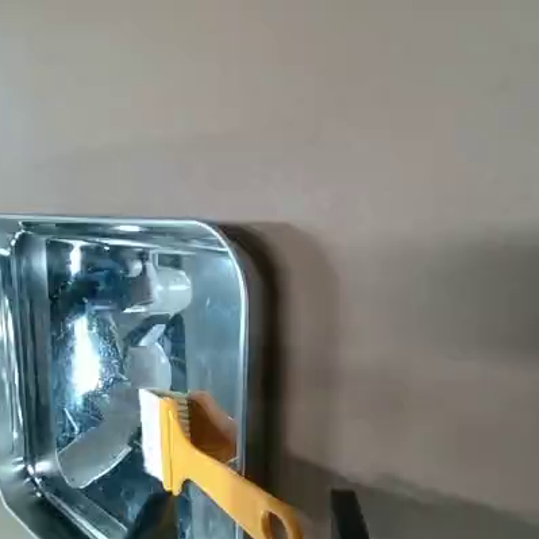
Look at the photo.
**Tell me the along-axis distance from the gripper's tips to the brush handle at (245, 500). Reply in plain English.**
Roughly 1.5 cm.

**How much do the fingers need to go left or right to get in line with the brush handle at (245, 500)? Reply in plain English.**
Around 0.4 cm to the left.

